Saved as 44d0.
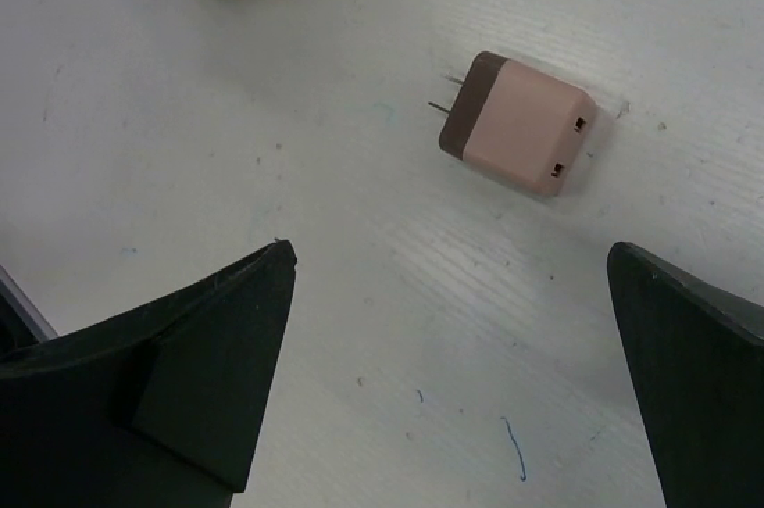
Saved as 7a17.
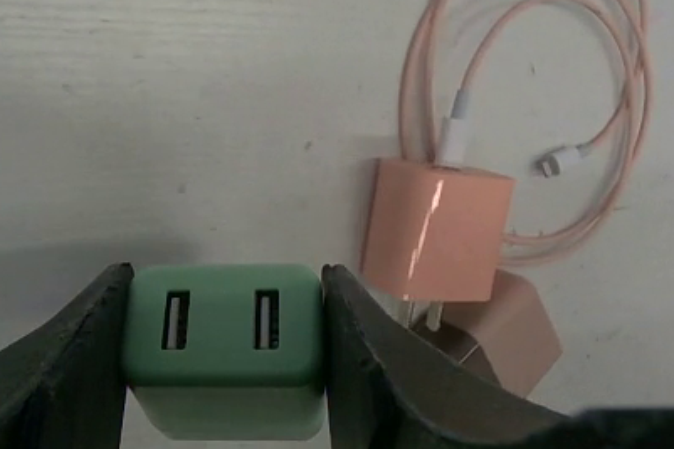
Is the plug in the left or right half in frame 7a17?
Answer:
left
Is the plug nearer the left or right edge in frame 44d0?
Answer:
right
